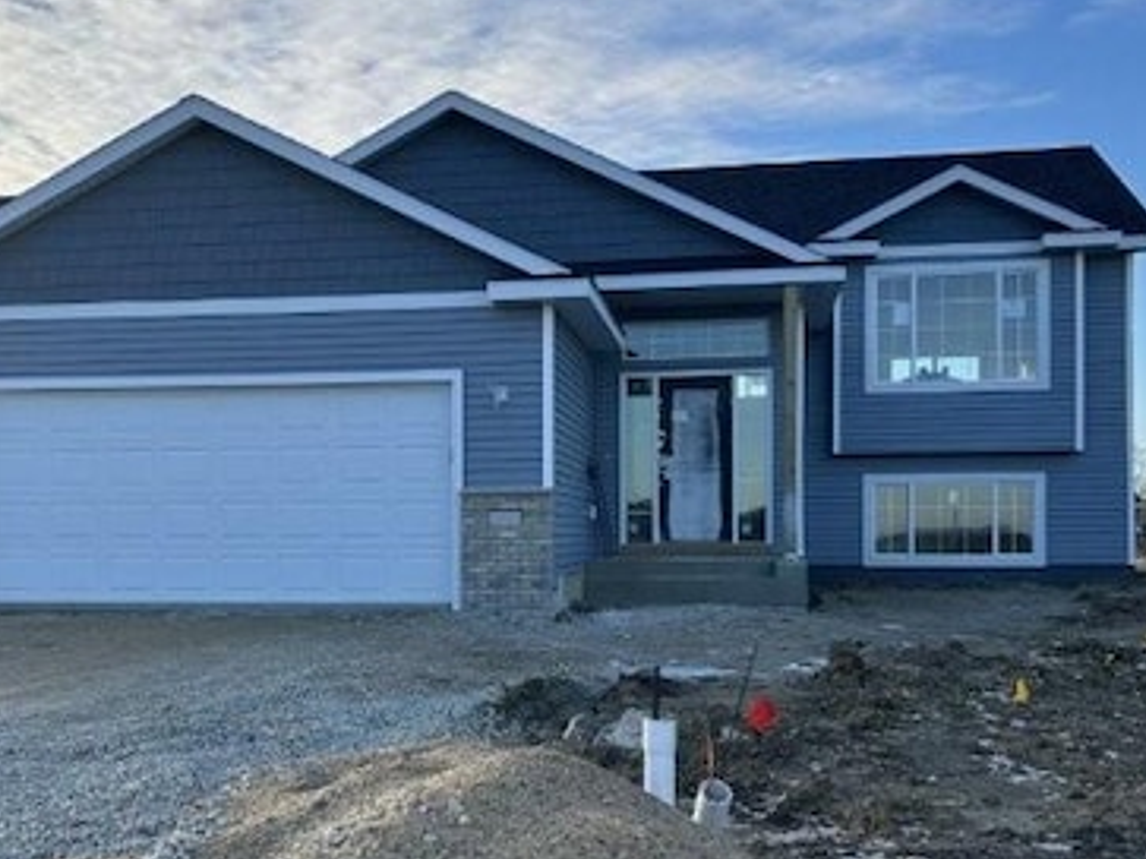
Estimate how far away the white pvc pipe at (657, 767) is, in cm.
552.3
